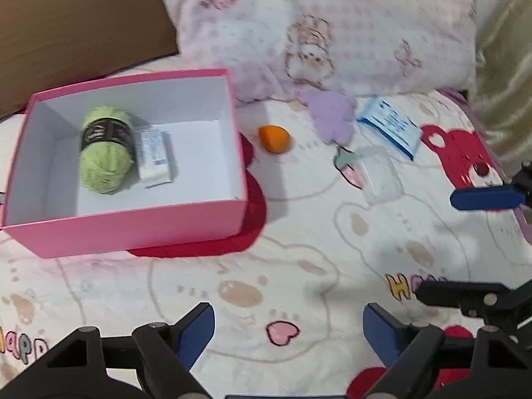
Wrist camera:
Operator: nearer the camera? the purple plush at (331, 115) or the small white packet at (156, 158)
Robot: the small white packet
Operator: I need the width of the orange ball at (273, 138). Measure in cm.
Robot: 5.0 centimetres
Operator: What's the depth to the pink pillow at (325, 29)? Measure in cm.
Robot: 46.0 centimetres
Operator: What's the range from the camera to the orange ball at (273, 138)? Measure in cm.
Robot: 46.1 centimetres
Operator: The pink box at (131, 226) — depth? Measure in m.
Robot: 0.317 metres
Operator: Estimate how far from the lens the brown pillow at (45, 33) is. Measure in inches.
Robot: 12.4 inches
